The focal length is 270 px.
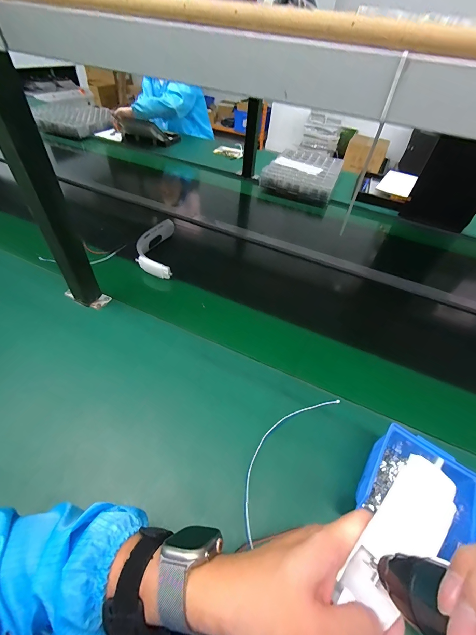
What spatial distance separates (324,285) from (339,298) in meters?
0.108

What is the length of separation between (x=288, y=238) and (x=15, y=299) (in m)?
1.071

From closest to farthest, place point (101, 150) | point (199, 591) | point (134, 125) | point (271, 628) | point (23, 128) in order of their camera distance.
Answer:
point (271, 628) < point (199, 591) < point (23, 128) < point (134, 125) < point (101, 150)

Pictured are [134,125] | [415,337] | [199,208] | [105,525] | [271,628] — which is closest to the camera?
[271,628]

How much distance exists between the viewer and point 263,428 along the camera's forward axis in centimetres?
43.2

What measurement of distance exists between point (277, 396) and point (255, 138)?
3.413ft

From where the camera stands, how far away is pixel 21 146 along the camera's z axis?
377 mm

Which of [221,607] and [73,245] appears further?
[73,245]

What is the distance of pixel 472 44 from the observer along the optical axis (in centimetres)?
18.1

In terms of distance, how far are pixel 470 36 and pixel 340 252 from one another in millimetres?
1087

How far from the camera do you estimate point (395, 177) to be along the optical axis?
1211mm

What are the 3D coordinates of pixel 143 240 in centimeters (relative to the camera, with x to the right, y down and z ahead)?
(-25.3, -20.7, 71.7)

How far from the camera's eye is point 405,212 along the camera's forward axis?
1.047m

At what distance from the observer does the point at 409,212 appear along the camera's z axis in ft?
3.424

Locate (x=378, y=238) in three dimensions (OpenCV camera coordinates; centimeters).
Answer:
(59.8, -33.7, 113.7)

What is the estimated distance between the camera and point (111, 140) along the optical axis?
4.693ft

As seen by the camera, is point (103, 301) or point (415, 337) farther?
point (415, 337)

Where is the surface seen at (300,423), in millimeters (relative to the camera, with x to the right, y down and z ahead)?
(104, 177, 443)

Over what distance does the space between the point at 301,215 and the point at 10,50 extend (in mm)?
1031

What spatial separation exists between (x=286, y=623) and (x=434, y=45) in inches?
15.62

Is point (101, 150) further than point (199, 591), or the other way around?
point (101, 150)

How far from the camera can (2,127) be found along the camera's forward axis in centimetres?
35.7

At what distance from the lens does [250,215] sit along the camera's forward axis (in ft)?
4.295
